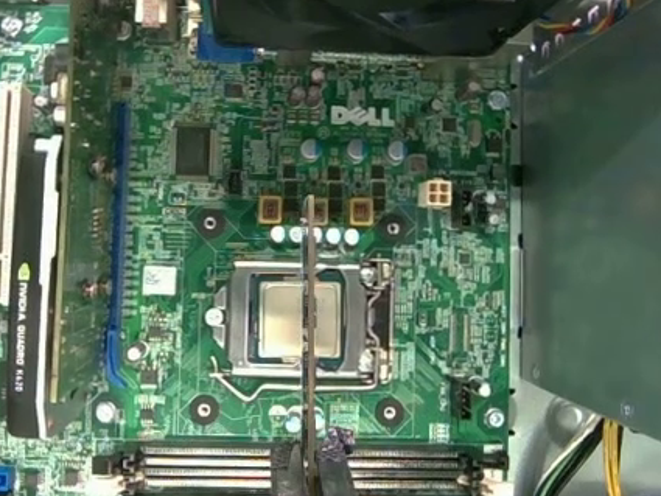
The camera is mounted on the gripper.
Which of these two is further from the camera: pixel (19, 83), pixel (420, 226)?
Answer:
pixel (420, 226)
Which of these two is further from the camera: pixel (576, 232), pixel (641, 489)?
Answer:
pixel (641, 489)
Depth of pixel (395, 237) from the viewer? No need to be exact.
Answer:
258 millimetres
How far is it from pixel (453, 392) over to pixel (338, 94)? No need to be exact.
Answer:
131 millimetres
What's the distance between pixel (641, 489) and pixel (19, 83)? No need to be exact.
Answer:
308 millimetres
How far back from the lens is pixel (453, 392)? No need to be exact.
Answer:
258 millimetres
How far into the scene is pixel (338, 94), counting from the camera? No need to be exact.
Answer:
256 millimetres
What is the Euclidean distance between pixel (420, 226) and pixel (395, 237)? No need to be exact.
Answer:
11 millimetres
